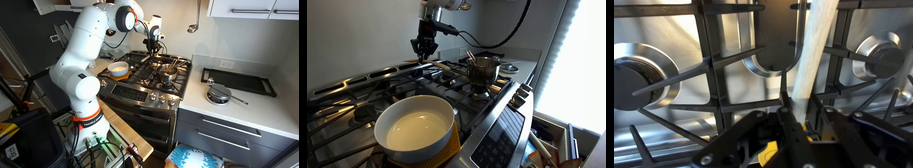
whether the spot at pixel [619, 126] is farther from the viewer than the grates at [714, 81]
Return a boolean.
true
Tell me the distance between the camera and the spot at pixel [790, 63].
The depth of the spot at pixel [790, 63] is 0.324 m.
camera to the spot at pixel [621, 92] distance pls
Measured from the camera, the spot at pixel [621, 92] is 0.264 m away.
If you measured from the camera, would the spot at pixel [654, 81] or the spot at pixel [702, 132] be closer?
Of the spot at pixel [654, 81] and the spot at pixel [702, 132], the camera is closer to the spot at pixel [654, 81].
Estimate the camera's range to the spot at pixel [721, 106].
From the lens, the spot at pixel [721, 106] is about 0.280 m away.
